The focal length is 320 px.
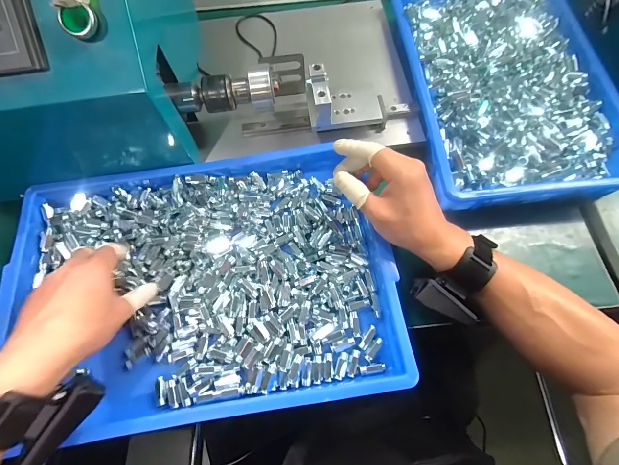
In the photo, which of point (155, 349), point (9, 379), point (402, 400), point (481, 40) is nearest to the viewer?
point (9, 379)

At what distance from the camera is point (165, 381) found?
0.355 metres

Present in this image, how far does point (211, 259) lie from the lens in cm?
39.9

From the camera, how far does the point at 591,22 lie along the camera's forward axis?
46.0 centimetres

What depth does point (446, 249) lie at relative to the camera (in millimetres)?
328

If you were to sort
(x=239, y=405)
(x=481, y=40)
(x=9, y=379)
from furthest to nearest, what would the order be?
(x=481, y=40)
(x=239, y=405)
(x=9, y=379)

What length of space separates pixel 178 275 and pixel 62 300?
12.4cm

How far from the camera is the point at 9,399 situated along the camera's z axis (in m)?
0.239

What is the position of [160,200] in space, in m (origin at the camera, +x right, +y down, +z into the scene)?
(-0.192, -0.042, 0.416)

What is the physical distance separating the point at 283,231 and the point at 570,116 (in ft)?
1.275

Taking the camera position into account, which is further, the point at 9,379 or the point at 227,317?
the point at 227,317

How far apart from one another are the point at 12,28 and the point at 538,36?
59.4 cm

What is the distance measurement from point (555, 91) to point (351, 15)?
1.075 ft

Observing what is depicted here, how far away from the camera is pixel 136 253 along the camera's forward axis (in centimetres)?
40.7

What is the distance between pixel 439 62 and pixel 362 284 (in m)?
0.322

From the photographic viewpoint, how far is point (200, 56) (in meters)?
0.491

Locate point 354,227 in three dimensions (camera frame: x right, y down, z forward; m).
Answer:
(0.057, -0.007, 0.409)

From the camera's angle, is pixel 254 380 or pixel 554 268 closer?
pixel 254 380

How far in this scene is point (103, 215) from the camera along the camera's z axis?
1.356 ft

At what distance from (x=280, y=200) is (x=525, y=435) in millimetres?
957

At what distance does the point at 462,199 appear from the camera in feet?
1.192

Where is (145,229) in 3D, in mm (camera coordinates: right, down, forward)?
(-205, -5, 408)
